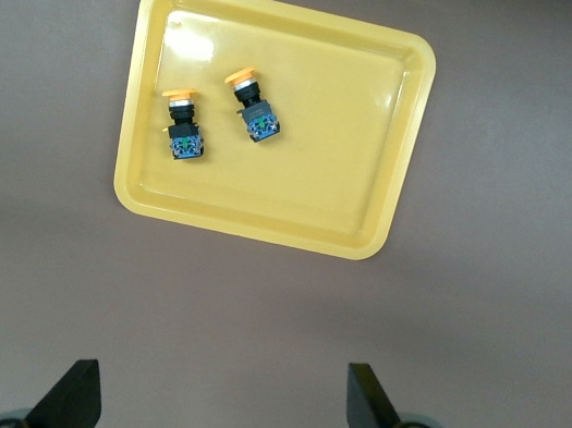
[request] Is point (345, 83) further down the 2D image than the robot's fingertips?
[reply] No.
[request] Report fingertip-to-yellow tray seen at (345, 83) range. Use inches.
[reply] Around 16.3 inches to the yellow tray.
